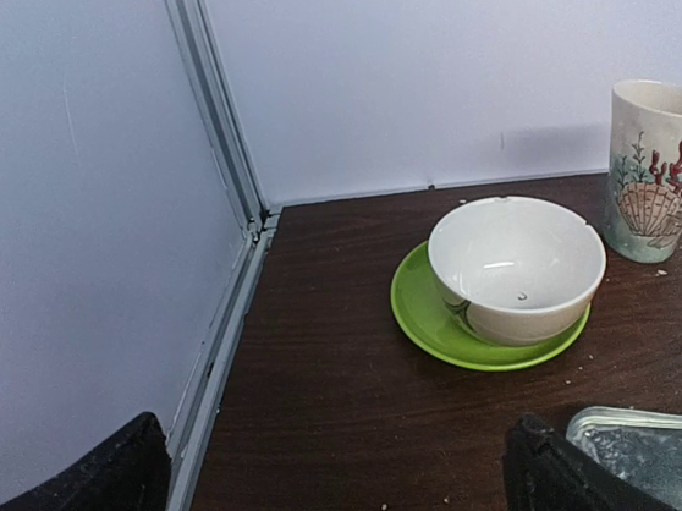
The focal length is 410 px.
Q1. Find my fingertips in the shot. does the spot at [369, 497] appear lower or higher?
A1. Lower

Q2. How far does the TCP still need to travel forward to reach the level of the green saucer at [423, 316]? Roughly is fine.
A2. Approximately 173 mm

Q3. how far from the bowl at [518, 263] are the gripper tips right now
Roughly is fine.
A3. Approximately 245 mm

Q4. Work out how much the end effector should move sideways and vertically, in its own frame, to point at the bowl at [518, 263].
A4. Right 140 mm, down 57 mm

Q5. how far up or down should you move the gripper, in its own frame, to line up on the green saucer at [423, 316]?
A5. Down 88 mm

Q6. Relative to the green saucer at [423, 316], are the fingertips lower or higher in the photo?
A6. Lower

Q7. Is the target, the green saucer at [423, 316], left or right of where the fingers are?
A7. Right

